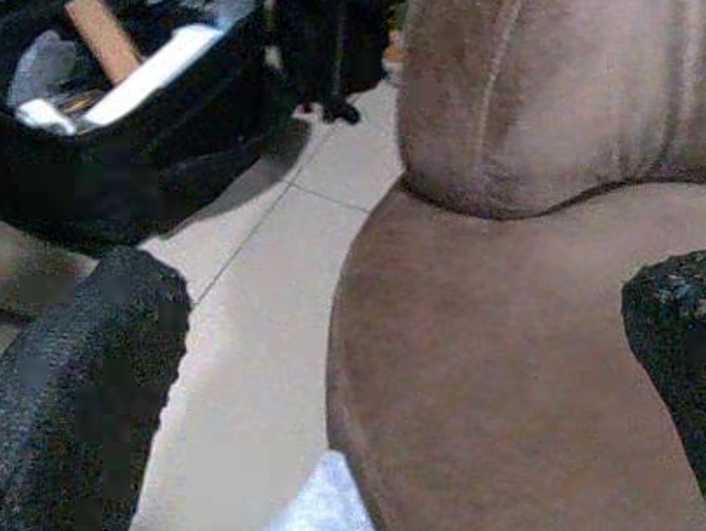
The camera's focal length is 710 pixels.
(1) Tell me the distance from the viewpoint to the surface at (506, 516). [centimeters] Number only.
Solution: 42.5
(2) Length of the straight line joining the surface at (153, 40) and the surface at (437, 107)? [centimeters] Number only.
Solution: 87.6
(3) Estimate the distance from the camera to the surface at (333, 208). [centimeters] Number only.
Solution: 111.6
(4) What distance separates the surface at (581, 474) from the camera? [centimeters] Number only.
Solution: 43.3
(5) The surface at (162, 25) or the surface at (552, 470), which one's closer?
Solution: surface at (552, 470)
